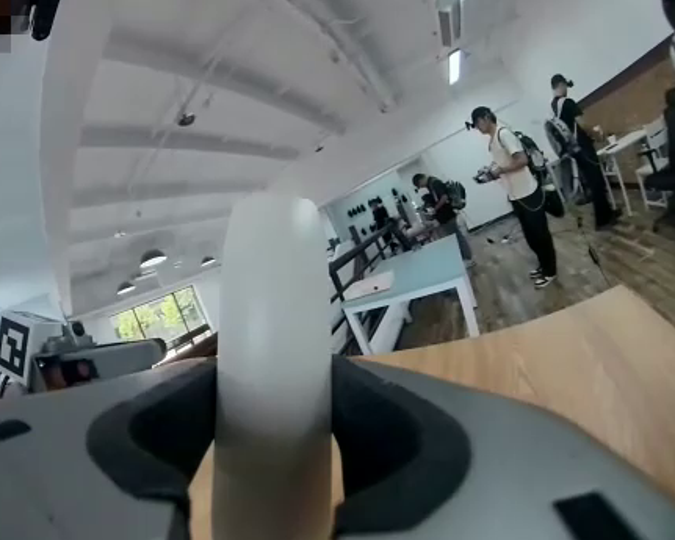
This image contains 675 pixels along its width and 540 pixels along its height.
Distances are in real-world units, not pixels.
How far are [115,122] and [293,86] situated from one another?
2765mm

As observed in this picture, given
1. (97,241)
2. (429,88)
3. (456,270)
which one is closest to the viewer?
(456,270)

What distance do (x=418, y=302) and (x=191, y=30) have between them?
4043mm

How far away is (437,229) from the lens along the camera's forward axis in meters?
3.524

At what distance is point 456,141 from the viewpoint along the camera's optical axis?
478.2 cm

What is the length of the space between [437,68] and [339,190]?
12.224 ft

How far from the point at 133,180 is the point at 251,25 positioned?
11.109 feet

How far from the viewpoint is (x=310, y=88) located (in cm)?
332.3

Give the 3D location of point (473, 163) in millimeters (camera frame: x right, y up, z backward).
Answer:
(3105, 2222, -4800)

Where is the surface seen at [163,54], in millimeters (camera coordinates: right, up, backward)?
(-1662, 2242, -1392)

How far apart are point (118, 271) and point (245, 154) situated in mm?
5046

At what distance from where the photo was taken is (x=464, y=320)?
2192mm

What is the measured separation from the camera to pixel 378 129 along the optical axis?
5.290m

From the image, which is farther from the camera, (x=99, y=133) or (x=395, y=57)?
(x=395, y=57)

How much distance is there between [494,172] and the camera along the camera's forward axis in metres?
1.905

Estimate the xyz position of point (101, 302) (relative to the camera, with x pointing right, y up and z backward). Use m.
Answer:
(-6.306, -1.133, -4.443)

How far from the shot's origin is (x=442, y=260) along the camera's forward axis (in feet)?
5.374

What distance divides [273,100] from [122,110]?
222.4cm

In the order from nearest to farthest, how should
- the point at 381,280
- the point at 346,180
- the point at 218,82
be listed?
the point at 381,280 → the point at 218,82 → the point at 346,180

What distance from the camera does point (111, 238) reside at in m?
3.870

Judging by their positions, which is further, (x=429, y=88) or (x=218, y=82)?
(x=429, y=88)

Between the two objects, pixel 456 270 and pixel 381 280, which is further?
pixel 381 280

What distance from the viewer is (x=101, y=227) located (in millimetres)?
3353
